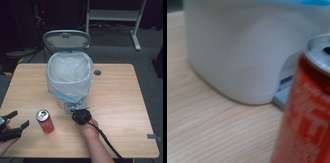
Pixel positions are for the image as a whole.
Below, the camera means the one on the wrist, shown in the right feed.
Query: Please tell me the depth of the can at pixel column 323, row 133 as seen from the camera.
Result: Its depth is about 150mm.
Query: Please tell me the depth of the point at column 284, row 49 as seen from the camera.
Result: Its depth is about 293mm.
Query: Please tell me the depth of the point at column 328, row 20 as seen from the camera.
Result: Its depth is about 309mm.
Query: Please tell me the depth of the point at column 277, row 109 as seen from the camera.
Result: Its depth is about 333mm.
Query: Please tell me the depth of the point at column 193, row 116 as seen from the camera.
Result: Its depth is about 301mm.
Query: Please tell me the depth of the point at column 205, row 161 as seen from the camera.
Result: Its depth is about 251mm.
